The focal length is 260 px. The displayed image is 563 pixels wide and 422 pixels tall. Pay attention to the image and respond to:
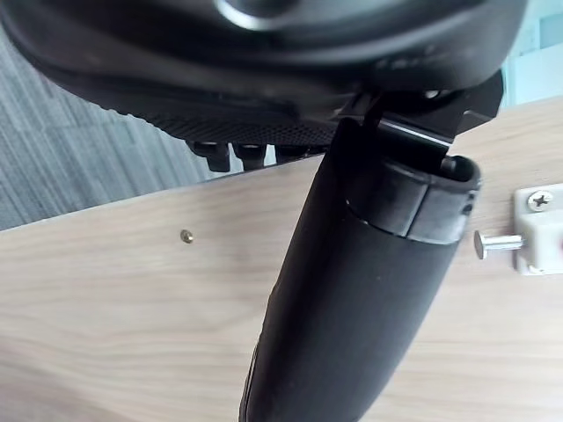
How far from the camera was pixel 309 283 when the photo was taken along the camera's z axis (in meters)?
0.053

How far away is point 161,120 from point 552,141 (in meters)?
0.174

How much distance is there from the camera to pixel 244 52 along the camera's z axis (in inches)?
1.60

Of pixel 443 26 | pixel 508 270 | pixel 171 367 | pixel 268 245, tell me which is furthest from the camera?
pixel 171 367

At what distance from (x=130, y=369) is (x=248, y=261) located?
8.25 inches

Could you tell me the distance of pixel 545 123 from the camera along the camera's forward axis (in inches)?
5.05

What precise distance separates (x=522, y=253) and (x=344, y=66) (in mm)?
159

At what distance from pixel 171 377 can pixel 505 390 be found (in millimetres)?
281

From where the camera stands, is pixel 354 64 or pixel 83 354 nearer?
pixel 354 64

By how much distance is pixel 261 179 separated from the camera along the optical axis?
18.7cm

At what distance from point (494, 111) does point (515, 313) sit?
0.467 ft

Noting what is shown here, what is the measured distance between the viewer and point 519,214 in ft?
0.444

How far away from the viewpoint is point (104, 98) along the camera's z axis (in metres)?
0.053

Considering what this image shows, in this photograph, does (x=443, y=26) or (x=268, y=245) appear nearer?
(x=443, y=26)

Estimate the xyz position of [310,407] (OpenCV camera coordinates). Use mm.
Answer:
(4, 43, 61)

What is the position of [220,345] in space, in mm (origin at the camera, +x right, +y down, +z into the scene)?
(-64, 109, 236)

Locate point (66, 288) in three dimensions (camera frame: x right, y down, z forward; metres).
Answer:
(-0.251, 0.073, 0.294)

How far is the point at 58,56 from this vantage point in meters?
0.043

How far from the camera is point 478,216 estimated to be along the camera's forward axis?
0.144 meters

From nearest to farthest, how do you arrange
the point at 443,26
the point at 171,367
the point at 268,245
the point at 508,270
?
the point at 443,26
the point at 508,270
the point at 268,245
the point at 171,367

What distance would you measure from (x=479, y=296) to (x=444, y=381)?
2.56 inches

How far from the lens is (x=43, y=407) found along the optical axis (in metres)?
0.387

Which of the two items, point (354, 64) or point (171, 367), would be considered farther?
point (171, 367)
